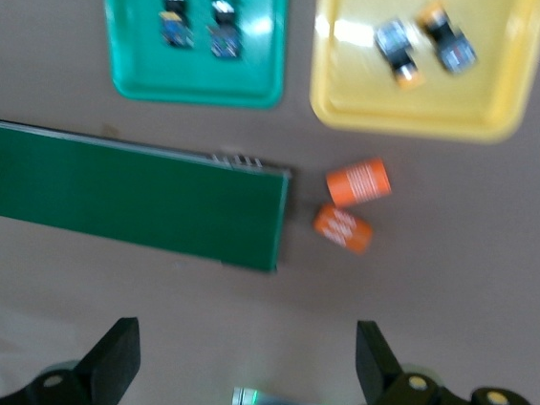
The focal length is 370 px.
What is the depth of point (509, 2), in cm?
44.5
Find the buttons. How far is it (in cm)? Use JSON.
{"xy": [398, 45], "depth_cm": 45.8}
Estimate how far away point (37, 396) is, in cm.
9.9
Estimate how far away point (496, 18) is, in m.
0.453
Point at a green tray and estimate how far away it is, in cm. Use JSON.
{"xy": [198, 74], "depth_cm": 54.1}
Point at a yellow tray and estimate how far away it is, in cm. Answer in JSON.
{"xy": [426, 103], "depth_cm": 50.0}
